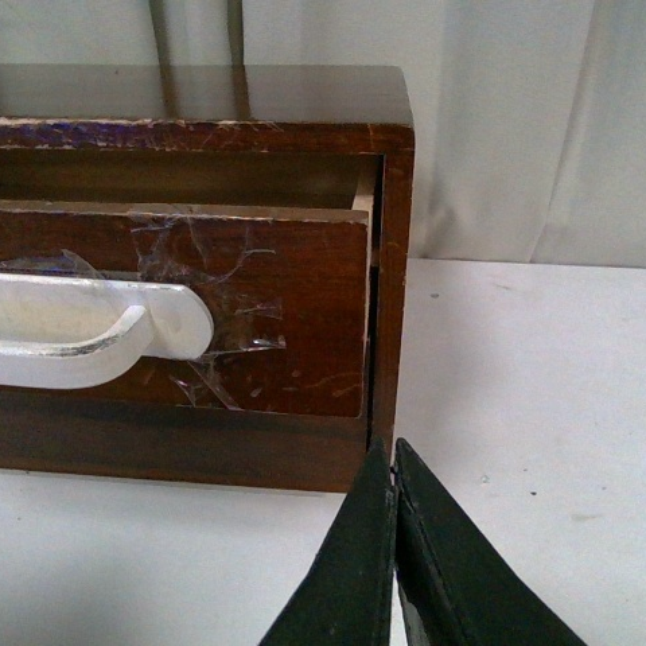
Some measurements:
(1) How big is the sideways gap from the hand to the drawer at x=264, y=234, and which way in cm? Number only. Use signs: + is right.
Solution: -3
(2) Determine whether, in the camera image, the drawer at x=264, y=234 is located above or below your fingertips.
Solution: above
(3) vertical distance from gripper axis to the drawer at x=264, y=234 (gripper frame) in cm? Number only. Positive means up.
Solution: +1
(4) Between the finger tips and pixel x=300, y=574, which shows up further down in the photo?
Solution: pixel x=300, y=574
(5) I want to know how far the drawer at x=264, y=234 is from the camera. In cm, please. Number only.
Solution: 17
